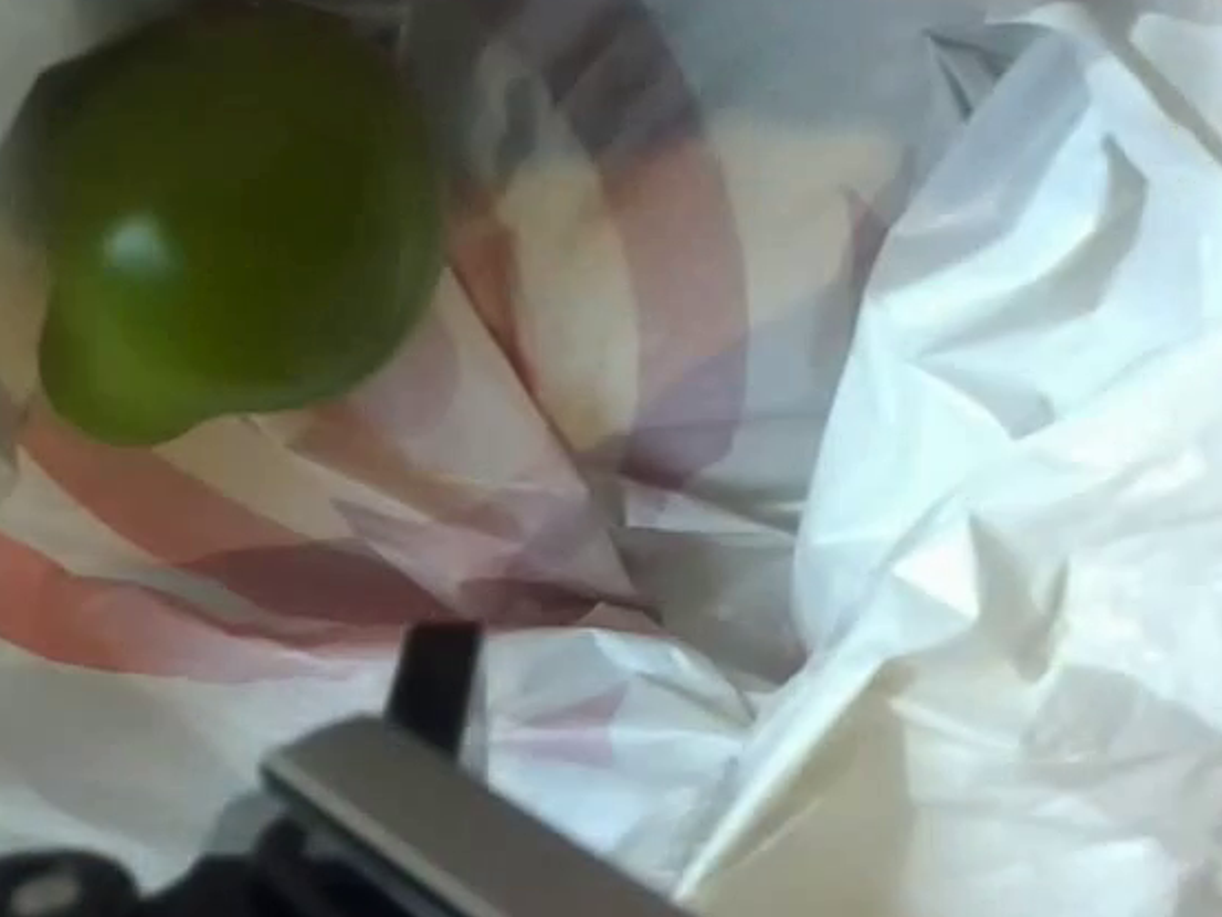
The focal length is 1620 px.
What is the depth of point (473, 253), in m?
0.303
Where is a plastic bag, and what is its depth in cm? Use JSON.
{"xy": [1077, 398], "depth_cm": 26.9}
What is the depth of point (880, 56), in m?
0.269
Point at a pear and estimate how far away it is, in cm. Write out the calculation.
Pixel: (237, 213)
Opposite edges: (32, 237), (443, 181)
Size in the image = sqrt((443 - 32)^2 + (237 - 181)^2) = 415 px
Physical size: about 6.8 cm
Depth = focal length * physical size / size in the image = 1620 * 6.8 / 415 = 26.5 cm
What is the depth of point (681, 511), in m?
0.343
